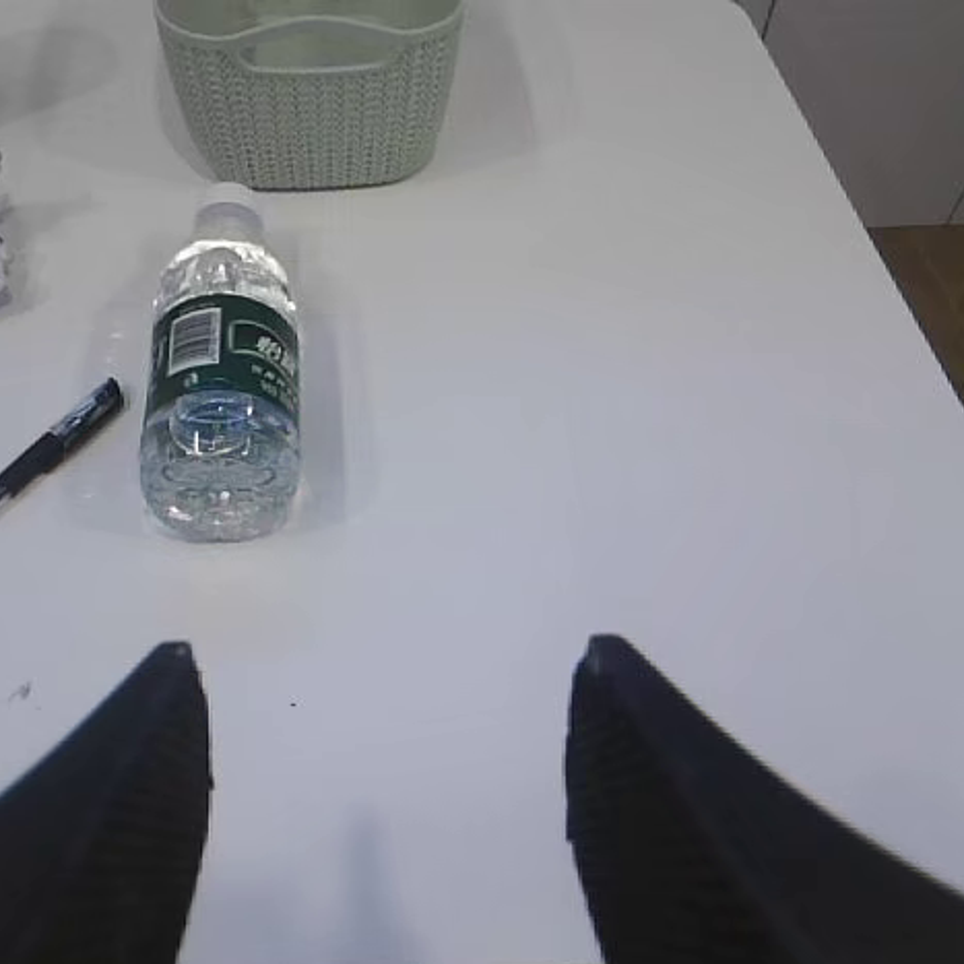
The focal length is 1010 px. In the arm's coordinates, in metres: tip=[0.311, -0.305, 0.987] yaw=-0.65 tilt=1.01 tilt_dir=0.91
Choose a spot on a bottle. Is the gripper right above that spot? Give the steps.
Bottle: at (219, 442)
Spot straight below the gripper: (355, 948)
Offset right in the image ≈ -0.050 m
Offset up in the image ≈ 0.162 m
Image right, in the arm's axes = (cos(yaw), sin(yaw)) = (cos(-0.65), sin(-0.65)) = (0.796, -0.605)
Image up, in the arm's axes = (-sin(yaw), cos(yaw)) = (0.605, 0.796)
Move = offset right × image right + offset up × image up = -0.050 × (0.796, -0.605) + 0.162 × (0.605, 0.796) = (0.058, 0.159) m
Target = tip + move = (0.311, -0.305) + (0.058, 0.159) = (0.369, -0.146) m
Length of the move = √(0.058² + 0.159²) = 0.169 m
Lined up (within 0.02 m)? 0.169 ≥ 0.02, so no
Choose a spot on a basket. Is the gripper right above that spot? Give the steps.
Basket: at (308, 93)
Spot straight below the gripper: (355, 948)
Offset right in the image ≈ -0.024 m
Offset up in the image ≈ 0.366 m
Image right, in the arm's axes = (cos(yaw), sin(yaw)) = (cos(-0.65), sin(-0.65)) = (0.796, -0.605)
Image up, in the arm's axes = (-sin(yaw), cos(yaw)) = (0.605, 0.796)
Move = offset right × image right + offset up × image up = -0.024 × (0.796, -0.605) + 0.366 × (0.605, 0.796) = (0.202, 0.306) m
Target = tip + move = (0.311, -0.305) + (0.202, 0.306) = (0.513, 0.001) m
Length of the move = √(0.202² + 0.306²) = 0.367 m
Lined up (within 0.02 m)? 0.367 ≥ 0.02, so no
